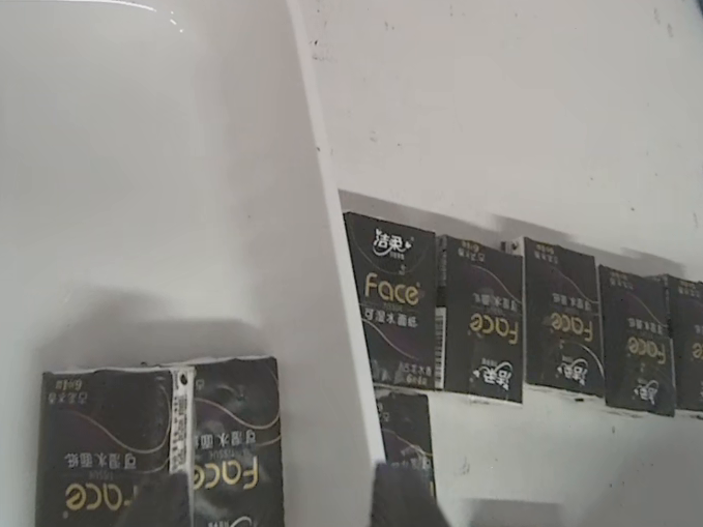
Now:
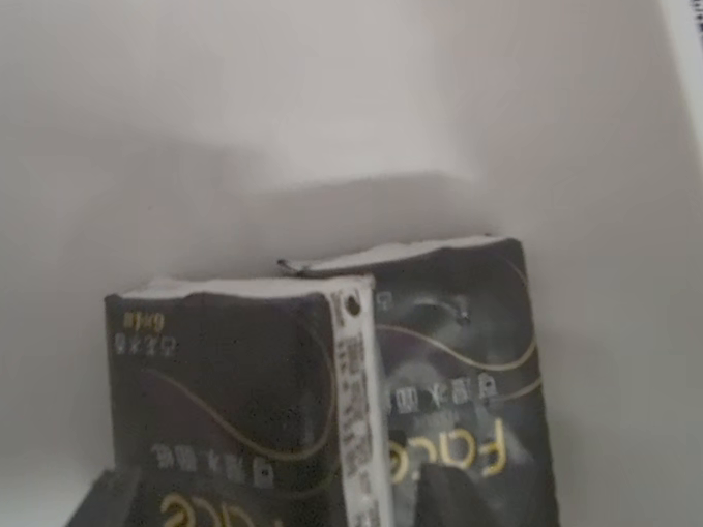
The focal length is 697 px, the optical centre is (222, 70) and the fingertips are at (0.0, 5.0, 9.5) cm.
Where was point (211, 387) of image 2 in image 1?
[106, 418]
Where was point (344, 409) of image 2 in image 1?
[173, 432]
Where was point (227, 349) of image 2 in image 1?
[116, 398]
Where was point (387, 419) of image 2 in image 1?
[195, 450]
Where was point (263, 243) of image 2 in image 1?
[133, 351]
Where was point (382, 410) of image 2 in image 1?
[193, 443]
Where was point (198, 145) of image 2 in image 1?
[102, 290]
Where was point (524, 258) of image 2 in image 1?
[277, 368]
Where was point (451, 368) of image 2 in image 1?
[232, 425]
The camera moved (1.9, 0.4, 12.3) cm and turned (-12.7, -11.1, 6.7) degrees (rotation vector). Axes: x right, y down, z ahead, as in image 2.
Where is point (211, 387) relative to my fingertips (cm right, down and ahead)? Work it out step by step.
In image 1: (106, 418)
Lens distortion: small, but non-square pixels can throw off triangulation
Depth ~ 11.5 cm
Right of the camera ~ -0.2 cm
Down from the camera ~ 4.9 cm
Offset = (right, down, depth) - fingertips = (-0.2, 4.9, 11.5) - (0.0, 5.0, 9.5) = (-0.2, -0.1, 2.0) cm
Between the fingers? no
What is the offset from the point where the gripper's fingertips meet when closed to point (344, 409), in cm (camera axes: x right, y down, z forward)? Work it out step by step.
In image 1: (173, 432)
Lens distortion: small, but non-square pixels can throw off triangulation
Depth ~ 10.7 cm
Right of the camera ~ 1.9 cm
Down from the camera ~ 4.9 cm
Offset = (right, down, depth) - fingertips = (1.9, 4.9, 10.7) - (0.0, 5.0, 9.5) = (1.9, -0.1, 1.2) cm
Between the fingers? maybe
